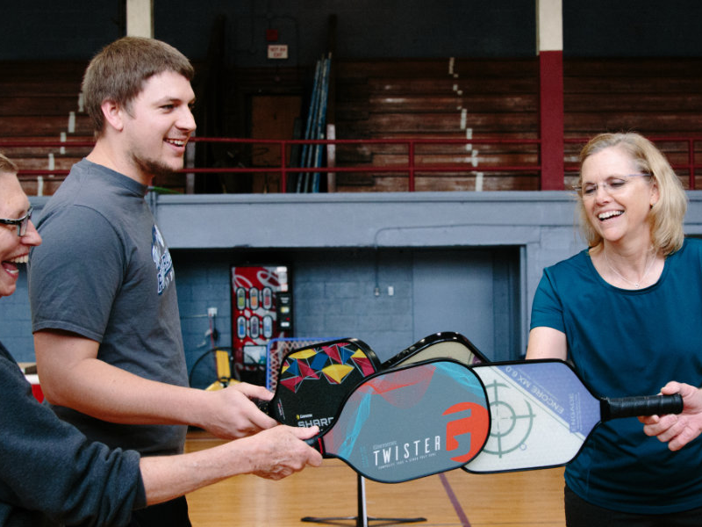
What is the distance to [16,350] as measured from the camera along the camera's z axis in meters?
7.66

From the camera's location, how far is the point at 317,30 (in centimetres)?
943

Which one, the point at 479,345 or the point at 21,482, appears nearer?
the point at 21,482

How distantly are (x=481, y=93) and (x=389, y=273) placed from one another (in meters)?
2.88

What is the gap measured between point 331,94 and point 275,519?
5.35 m

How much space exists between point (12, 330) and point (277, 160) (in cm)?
360

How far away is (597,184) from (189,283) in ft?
21.8

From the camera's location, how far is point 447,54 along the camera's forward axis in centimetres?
925

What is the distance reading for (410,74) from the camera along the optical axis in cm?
914

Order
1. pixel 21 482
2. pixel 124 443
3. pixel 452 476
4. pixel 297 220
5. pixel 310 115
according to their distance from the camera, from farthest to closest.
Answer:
pixel 310 115 > pixel 297 220 > pixel 452 476 > pixel 124 443 > pixel 21 482

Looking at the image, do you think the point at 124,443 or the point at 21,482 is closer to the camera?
the point at 21,482

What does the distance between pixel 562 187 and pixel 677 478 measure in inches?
233

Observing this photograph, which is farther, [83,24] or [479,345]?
[83,24]

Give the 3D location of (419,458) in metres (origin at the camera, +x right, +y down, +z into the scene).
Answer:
(0.12, 0.34, 1.28)

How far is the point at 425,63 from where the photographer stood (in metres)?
9.19

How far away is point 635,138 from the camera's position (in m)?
1.64

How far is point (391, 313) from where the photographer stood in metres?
7.65

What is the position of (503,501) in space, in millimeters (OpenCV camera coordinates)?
(945, 1474, 4459)

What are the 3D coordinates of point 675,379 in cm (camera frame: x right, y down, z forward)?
(70, 25, 152)

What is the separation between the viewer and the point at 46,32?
966 cm

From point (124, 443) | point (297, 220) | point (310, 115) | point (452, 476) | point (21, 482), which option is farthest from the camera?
point (310, 115)

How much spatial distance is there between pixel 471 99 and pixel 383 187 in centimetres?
158

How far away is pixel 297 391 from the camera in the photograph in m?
1.56
